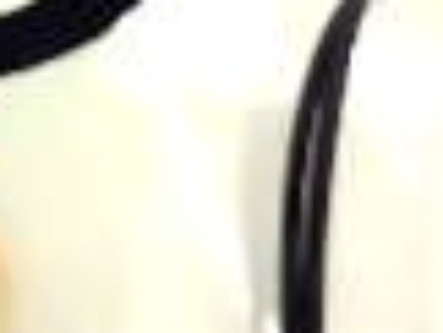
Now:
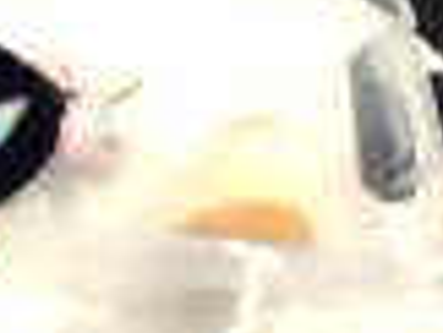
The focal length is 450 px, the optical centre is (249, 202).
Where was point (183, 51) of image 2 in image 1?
out of view
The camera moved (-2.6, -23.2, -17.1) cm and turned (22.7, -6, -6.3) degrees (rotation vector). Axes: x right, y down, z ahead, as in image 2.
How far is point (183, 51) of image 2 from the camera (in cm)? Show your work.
In image 1: out of view, so can't triangulate
Estimated depth: about 31.5 cm
